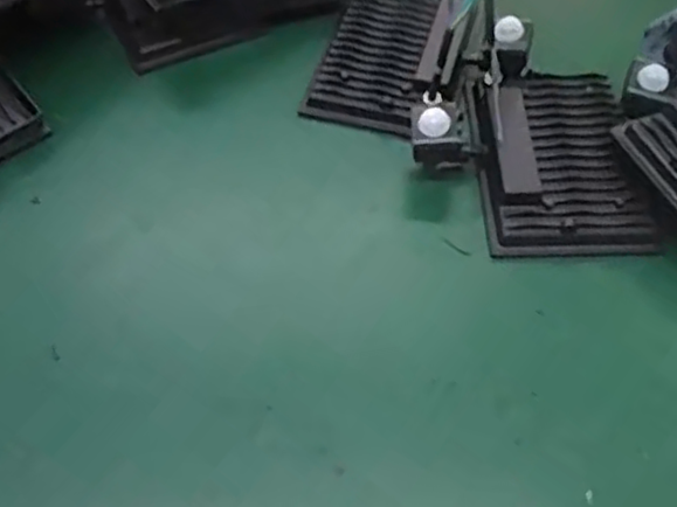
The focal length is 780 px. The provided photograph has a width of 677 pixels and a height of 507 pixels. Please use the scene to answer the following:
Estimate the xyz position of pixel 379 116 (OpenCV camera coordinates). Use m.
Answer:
(0.034, -0.114, 0.646)

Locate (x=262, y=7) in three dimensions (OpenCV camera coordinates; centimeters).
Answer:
(-6.9, -22.2, 70.7)

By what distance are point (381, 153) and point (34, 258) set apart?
0.284 metres

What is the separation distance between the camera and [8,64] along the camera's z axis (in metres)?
0.657

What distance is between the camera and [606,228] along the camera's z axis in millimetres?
575

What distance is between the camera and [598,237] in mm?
576

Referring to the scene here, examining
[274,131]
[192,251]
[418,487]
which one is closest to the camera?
[418,487]

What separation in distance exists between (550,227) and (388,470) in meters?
0.219

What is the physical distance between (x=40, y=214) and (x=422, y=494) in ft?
1.187

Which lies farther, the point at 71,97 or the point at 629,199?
the point at 71,97

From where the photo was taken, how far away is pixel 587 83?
66.1 centimetres

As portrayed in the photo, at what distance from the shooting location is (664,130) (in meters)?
0.572

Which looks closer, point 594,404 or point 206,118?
point 594,404

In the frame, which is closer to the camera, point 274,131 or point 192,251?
point 192,251

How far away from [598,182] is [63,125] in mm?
435

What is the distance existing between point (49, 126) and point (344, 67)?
25.1 centimetres

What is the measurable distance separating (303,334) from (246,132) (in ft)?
0.674

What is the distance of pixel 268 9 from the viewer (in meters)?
0.711

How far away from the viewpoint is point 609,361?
1.827 feet

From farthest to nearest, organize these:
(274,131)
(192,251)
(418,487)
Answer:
(274,131), (192,251), (418,487)

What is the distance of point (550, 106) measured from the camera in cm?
64.1

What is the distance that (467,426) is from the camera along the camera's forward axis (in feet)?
1.659

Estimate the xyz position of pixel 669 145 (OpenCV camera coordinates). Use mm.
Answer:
(240, -79, 564)
